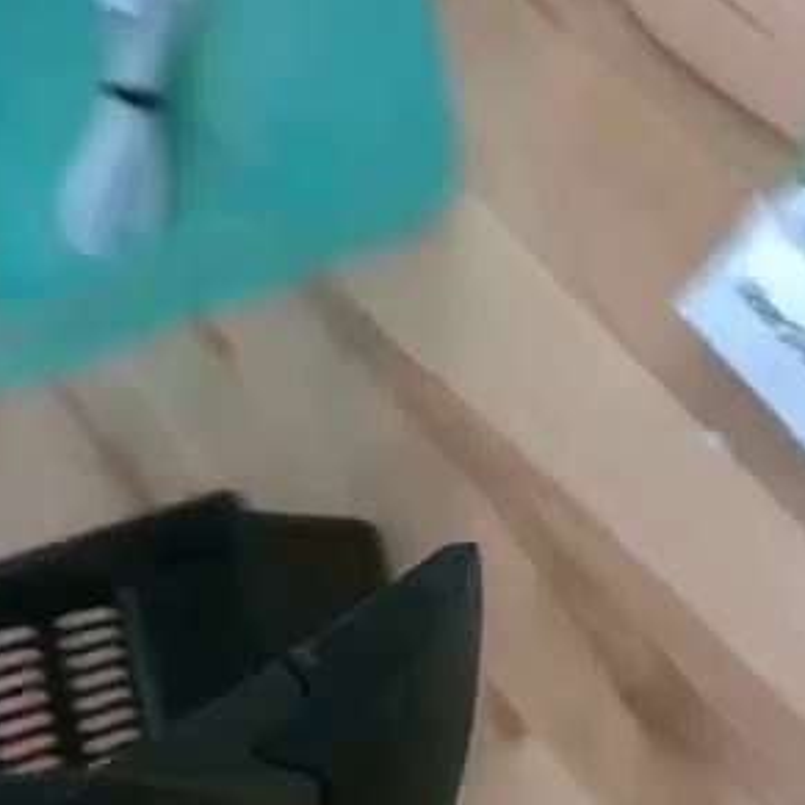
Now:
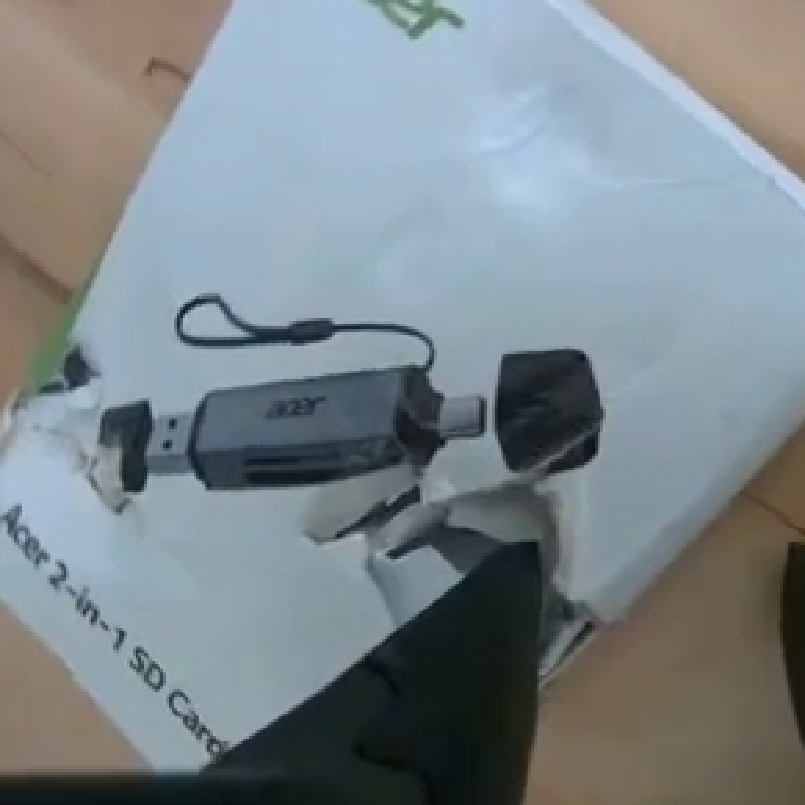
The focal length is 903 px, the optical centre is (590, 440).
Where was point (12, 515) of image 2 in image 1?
[746, 287]
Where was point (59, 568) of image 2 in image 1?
[791, 328]
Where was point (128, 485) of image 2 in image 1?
out of view
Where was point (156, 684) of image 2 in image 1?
out of view
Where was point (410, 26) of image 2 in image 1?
out of view
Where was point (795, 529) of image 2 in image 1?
out of view
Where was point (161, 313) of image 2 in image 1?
out of view
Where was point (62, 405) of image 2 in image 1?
out of view
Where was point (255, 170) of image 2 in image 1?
out of view
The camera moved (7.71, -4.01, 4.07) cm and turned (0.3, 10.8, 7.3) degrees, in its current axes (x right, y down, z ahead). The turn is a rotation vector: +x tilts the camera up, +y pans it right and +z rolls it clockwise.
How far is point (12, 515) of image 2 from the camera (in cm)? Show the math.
Same point in image 1: (746, 287)
Lens distortion: small
With the camera's turn undone = (746, 287) rotated by (-0.3, -10.8, -7.3) degrees = (555, 286)
Parallax in x = 555 − 12 = 543 px
Pixels from centre = 555 − 590 = -35 px
Depth = (focal length × move right − pixels from centre × move ahead) ÷ parallax = (903 × 7.71 − (-35) × 4.07) ÷ 543 = (6962.13 − (-142.45)) ÷ 543 = 7104.58 ÷ 543 = 13.1 cm
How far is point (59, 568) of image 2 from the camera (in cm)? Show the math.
Same point in image 1: (791, 328)
Lens distortion: small
With the camera's turn undone = (791, 328) rotated by (-0.3, -10.8, -7.3) degrees = (603, 322)
Parallax in x = 603 − 59 = 544 px
Pixels from centre = 603 − 590 = 13 px
Depth = (focal length × move right − pixels from centre × move ahead) ÷ parallax = (903 × 7.71 − 13 × 4.07) ÷ 544 = (6962.13 − 52.91) ÷ 544 = 6909.22 ÷ 544 = 12.7 cm
